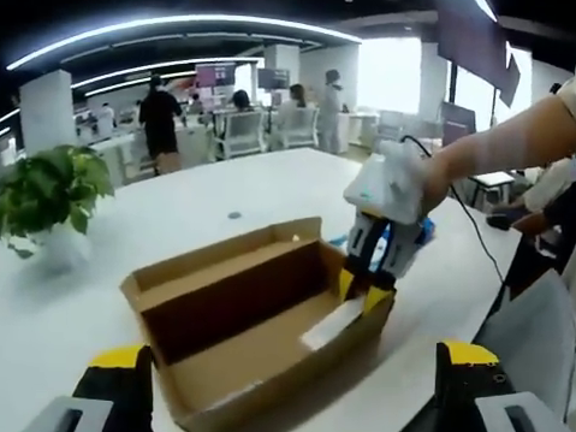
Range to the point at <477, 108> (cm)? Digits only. 327.3
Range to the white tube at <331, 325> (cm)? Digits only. 27.7
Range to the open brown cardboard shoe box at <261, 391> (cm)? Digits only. 19.6
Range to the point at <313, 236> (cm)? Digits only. 42.3
